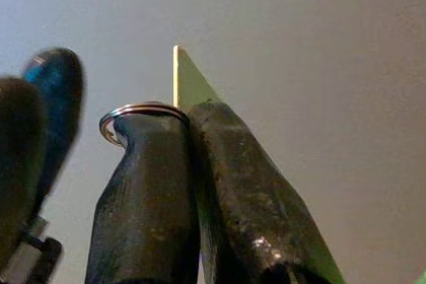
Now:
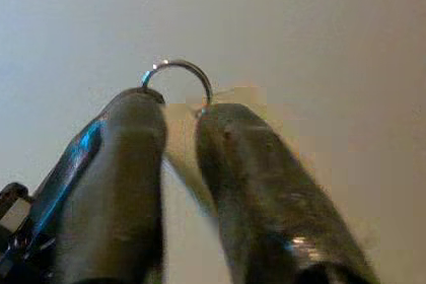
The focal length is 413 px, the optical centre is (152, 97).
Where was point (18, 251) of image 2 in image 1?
moved
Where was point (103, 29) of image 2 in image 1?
[60, 25]
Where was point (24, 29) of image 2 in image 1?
out of view
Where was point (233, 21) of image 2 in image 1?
[190, 10]
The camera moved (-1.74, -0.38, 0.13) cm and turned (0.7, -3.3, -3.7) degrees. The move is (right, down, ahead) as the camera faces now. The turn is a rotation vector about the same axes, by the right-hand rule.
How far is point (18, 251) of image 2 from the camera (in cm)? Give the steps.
In image 1: it moved, so can't triangulate
Estimated depth ≈ 14.7 cm
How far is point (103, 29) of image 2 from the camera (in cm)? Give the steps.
In image 1: (60, 25)
Lens distortion: small
With the camera's turn undone = (60, 25) rotated by (-0.7, 3.3, 3.7) degrees = (89, 26)
Shift in x = 89 - 103 = -14 px
Pixels from centre = 89 - 152 = -63 px
Depth = (focal length × move right - pixels from centre × move ahead) / shift = (413 × (-1.74) - (-63) × 0.13) / (-14) = (-718.62 - (-8.19)) / (-14) = -710.43 / (-14) = 50.7 cm
